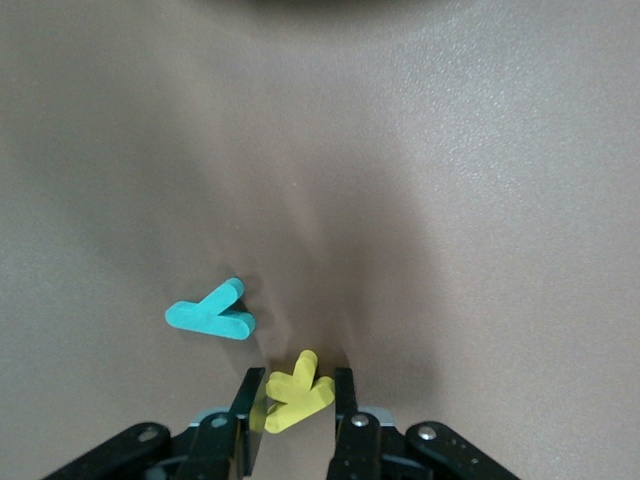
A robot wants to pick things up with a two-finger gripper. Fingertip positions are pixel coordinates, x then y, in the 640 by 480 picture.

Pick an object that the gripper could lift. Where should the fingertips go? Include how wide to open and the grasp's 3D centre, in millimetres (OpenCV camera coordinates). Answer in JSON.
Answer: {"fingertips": [[190, 263], [232, 362]], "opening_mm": 45, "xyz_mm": [-45, 28, 157]}

